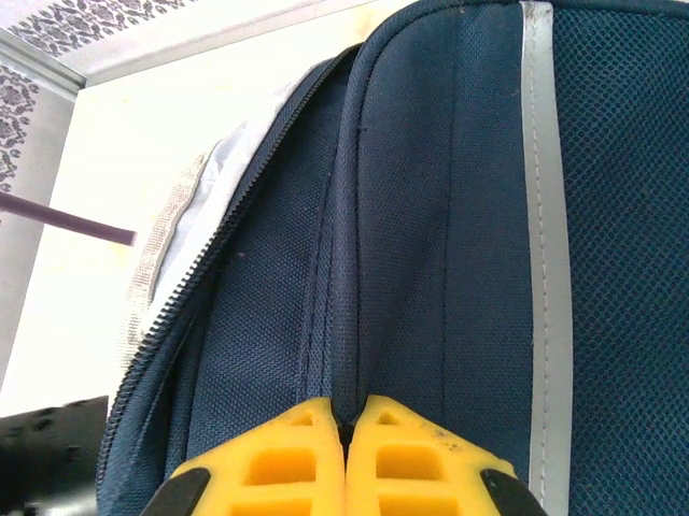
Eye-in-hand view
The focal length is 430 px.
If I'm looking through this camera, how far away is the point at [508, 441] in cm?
10.2

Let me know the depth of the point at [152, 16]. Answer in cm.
56.3

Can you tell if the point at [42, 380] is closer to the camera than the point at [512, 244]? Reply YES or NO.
NO

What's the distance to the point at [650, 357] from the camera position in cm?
10.1

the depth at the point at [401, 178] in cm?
10.4

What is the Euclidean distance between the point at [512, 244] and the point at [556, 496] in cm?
6.2

